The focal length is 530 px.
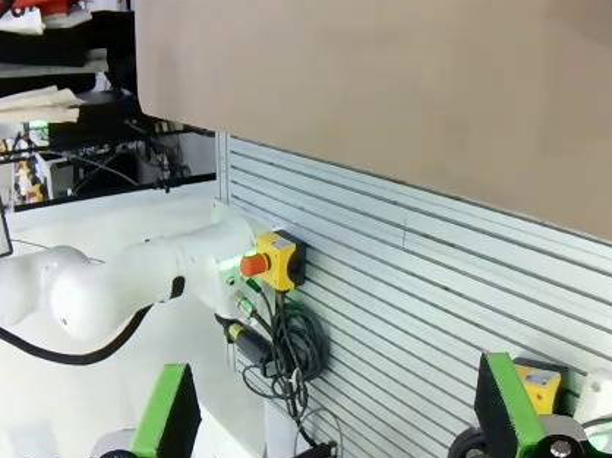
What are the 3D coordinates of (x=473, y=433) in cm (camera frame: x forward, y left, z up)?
(64.0, -21.9, -27.1)

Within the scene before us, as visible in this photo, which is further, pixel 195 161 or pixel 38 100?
pixel 195 161

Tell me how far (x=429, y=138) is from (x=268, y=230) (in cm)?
55.0

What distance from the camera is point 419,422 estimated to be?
749 millimetres

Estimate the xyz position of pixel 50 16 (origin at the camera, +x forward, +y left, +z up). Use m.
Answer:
(1.774, 0.993, 0.812)

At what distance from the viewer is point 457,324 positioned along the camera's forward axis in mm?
655

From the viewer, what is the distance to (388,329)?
2.510 feet

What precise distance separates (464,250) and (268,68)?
1.087 feet

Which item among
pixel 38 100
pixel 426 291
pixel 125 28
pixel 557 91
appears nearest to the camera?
pixel 557 91

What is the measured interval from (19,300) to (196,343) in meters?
0.535

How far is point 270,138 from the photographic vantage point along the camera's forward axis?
66.8 cm

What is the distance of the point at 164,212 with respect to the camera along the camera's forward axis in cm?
131.2

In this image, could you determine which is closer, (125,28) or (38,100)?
(38,100)

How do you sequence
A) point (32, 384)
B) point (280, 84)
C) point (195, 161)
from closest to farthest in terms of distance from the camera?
point (280, 84) < point (32, 384) < point (195, 161)

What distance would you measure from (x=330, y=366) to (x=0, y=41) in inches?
64.07

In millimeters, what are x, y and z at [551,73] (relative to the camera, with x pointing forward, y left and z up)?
(353, -181, 115)

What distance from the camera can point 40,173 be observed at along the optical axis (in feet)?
9.808

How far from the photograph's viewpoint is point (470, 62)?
409 mm

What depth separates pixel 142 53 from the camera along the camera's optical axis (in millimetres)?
964

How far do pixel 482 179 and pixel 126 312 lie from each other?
0.640 m

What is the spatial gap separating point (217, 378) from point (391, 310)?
2.088 feet

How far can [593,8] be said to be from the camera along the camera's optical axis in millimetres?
311
